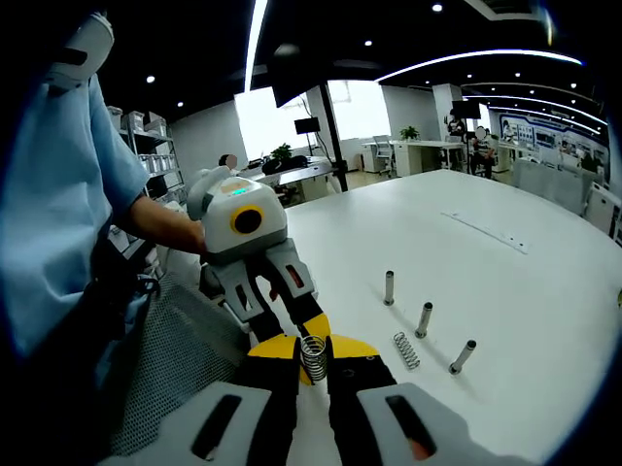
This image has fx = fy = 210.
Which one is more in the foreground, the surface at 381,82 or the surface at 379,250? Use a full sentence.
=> In the depth comparison of the surface at 381,82 and the surface at 379,250, the closer one is the surface at 379,250.
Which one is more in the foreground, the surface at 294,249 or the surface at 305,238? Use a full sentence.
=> In the depth comparison of the surface at 294,249 and the surface at 305,238, the closer one is the surface at 294,249.
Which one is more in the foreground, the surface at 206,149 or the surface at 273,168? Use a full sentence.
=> In the depth comparison of the surface at 206,149 and the surface at 273,168, the closer one is the surface at 273,168.
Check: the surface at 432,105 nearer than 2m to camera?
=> no
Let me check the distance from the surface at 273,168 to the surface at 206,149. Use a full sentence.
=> The 3D distance between the surface at 273,168 and the surface at 206,149 comes to 2.77m.
